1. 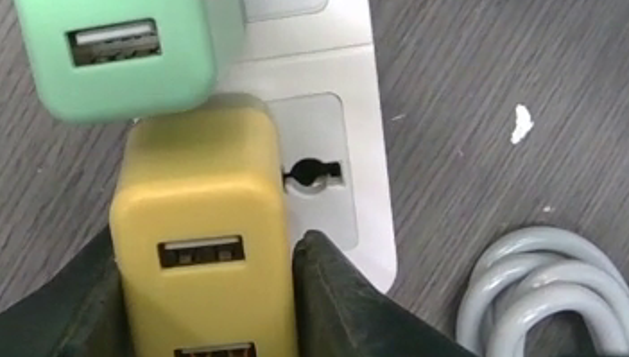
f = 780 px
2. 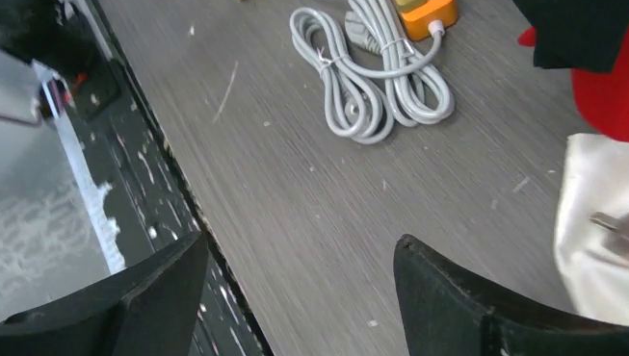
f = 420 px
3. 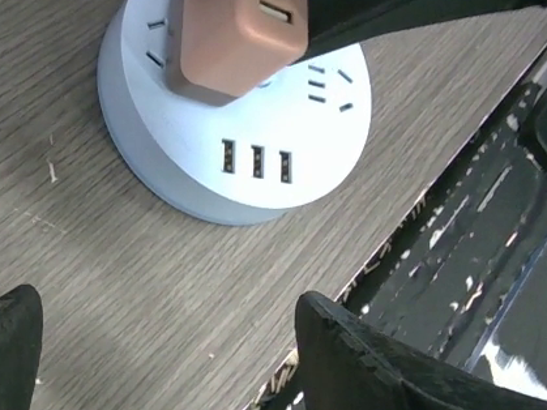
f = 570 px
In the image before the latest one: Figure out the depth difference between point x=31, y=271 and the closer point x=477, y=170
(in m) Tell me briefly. By about 0.168 m.
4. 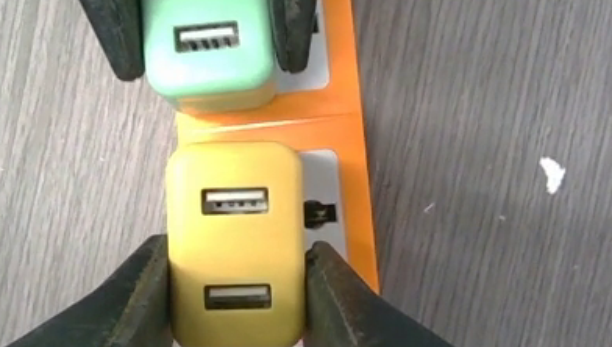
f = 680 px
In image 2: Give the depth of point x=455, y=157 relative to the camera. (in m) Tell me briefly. Around 0.371 m.
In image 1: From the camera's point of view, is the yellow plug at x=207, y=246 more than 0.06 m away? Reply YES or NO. YES
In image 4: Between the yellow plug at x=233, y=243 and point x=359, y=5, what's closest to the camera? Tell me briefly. The yellow plug at x=233, y=243, it seems.
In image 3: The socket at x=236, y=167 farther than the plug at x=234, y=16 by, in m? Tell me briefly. Depth difference is 0.043 m.
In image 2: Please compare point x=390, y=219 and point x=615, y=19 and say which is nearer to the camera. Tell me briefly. Point x=615, y=19.
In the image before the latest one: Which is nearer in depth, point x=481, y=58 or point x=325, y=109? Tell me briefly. Point x=325, y=109, I think.
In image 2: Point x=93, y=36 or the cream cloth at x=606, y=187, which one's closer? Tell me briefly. That would be the cream cloth at x=606, y=187.
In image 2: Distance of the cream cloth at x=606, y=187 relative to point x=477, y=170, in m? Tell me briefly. roughly 0.093 m
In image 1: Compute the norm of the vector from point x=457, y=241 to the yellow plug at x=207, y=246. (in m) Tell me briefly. Approximately 0.121 m.
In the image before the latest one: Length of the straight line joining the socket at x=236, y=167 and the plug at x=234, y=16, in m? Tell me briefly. ~0.058 m
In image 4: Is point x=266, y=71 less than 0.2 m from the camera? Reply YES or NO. YES
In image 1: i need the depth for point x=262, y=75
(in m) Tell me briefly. That's 0.150 m.
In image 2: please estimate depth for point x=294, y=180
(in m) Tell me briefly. It's roughly 0.426 m from the lens.
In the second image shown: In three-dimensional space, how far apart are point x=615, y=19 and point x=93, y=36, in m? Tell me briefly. Roughly 0.652 m in a straight line.
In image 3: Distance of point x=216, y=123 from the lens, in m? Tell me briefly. Around 0.200 m.
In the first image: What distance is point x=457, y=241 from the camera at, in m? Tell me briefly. The depth is 0.222 m.
